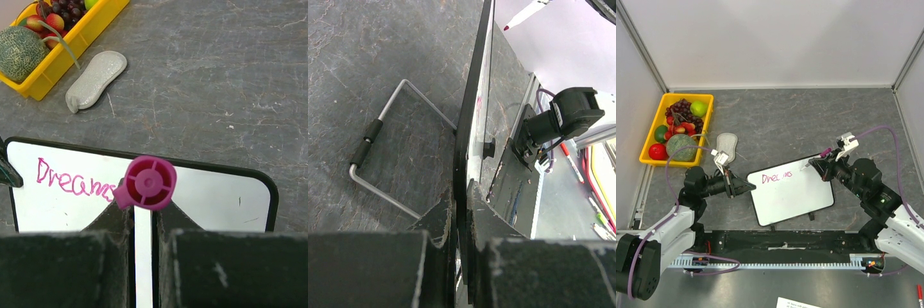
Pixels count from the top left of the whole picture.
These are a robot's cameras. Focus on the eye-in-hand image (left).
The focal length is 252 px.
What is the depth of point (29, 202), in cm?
30.5
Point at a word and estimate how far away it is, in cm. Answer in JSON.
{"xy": [72, 180], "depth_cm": 26.7}
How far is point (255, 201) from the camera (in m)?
0.191
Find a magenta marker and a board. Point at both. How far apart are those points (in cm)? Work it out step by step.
Magenta marker: pixel (149, 182), depth ~ 8.4 cm
Board: pixel (216, 192), depth ~ 20.2 cm
Difference in the image plane ~ 5.9 cm
Depth difference = 20.2 - 8.4 = 11.8 cm
Straight-line distance = sqrt(difference in the image plane**2 + depth difference**2) = sqrt(5.9**2 + 11.8**2) = 13.2 cm
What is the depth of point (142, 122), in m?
0.443
